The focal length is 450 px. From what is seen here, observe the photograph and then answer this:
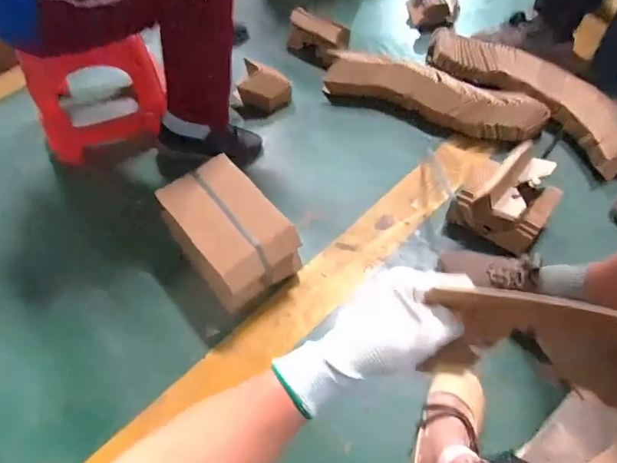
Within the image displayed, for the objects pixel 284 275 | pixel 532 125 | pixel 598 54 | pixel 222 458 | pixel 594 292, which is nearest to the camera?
pixel 222 458

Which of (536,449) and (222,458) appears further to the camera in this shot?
(536,449)

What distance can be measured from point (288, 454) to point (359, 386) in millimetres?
167

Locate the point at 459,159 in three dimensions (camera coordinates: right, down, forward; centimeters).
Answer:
(34.9, -16.3, 110.1)

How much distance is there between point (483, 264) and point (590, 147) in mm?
447

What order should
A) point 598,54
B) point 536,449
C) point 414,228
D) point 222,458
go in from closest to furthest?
point 222,458 < point 536,449 < point 414,228 < point 598,54

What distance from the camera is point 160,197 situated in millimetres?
845

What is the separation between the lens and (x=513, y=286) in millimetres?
811

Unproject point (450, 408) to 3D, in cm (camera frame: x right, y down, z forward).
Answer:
(21.4, 26.8, 67.4)

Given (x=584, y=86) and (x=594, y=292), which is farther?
(x=584, y=86)

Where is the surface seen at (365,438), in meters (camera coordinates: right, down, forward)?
(0.094, 0.346, 0.729)

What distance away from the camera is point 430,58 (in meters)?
1.322

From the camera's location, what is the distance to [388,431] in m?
0.723

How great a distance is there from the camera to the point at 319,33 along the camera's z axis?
1.303m

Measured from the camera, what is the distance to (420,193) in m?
1.055

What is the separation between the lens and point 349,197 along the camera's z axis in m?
1.096

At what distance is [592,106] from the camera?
109.8 centimetres

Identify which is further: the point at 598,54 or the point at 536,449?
the point at 598,54

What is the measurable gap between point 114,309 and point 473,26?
1569 millimetres

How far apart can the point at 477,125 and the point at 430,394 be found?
69.3 cm

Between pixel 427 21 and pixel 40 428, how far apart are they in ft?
4.853

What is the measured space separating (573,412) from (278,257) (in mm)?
503

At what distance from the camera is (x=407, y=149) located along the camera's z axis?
44.74 inches
